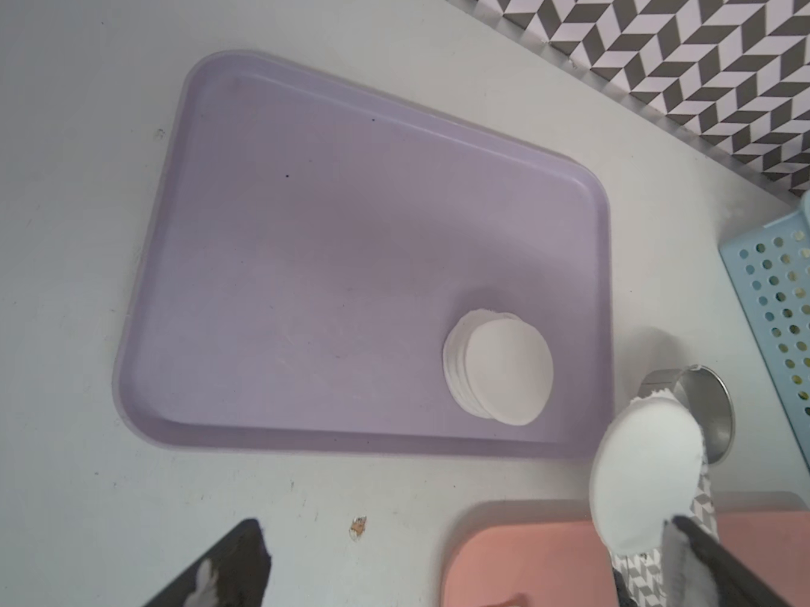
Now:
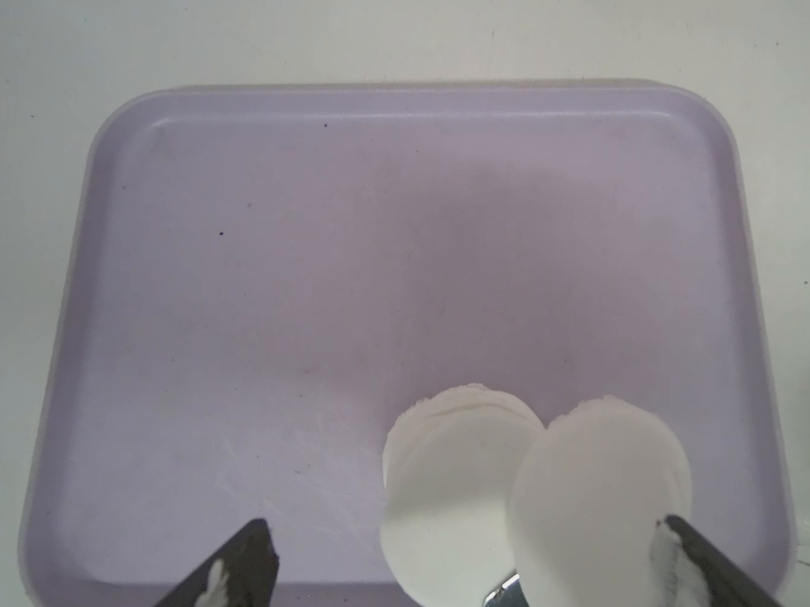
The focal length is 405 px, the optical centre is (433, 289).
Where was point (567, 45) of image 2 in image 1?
[526, 118]
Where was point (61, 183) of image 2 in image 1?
[137, 95]
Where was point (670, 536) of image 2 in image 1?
on the gripper
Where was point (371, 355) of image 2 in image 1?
[393, 286]
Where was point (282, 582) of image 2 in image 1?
[324, 428]
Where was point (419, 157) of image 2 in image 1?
[432, 162]
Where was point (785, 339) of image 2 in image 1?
[618, 319]
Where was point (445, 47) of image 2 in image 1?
[454, 92]
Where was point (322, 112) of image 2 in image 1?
[368, 109]
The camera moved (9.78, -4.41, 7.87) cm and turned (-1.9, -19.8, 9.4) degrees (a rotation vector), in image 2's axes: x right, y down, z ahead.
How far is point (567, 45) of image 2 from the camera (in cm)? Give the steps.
In image 1: (526, 118)
Lens distortion: small, but non-square pixels can throw off triangulation
Depth: about 23.7 cm
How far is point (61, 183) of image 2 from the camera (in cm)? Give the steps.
In image 1: (137, 95)
Lens distortion: small, but non-square pixels can throw off triangulation
Depth: about 22.1 cm
